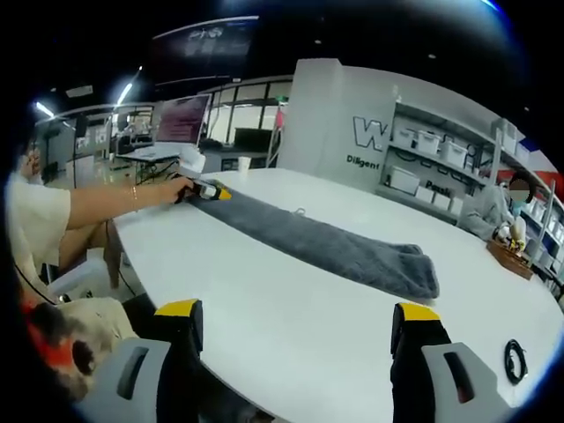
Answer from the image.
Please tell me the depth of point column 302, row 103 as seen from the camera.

That's 255 centimetres.

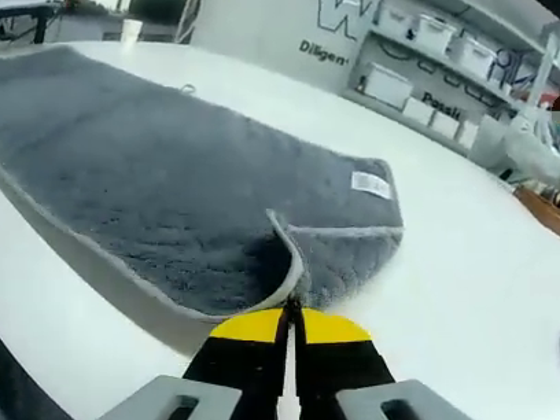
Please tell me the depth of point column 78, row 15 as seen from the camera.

That's 162 centimetres.

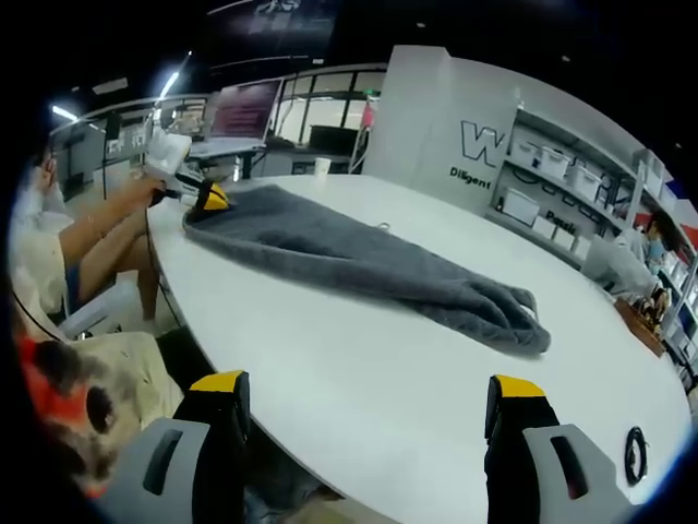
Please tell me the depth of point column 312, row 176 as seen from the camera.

That's 93 centimetres.

